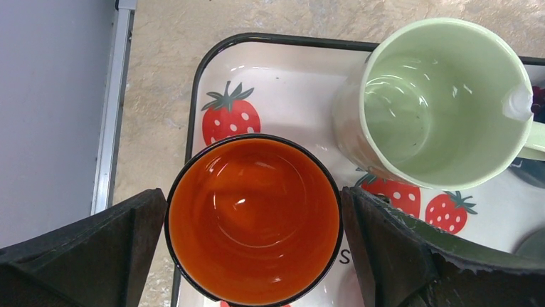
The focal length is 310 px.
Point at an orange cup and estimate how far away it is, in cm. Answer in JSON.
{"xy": [252, 221], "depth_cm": 18.2}
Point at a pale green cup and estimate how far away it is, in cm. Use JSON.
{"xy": [435, 127], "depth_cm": 22.3}
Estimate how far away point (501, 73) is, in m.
0.16
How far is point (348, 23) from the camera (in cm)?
24.6
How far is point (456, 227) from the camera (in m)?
0.23
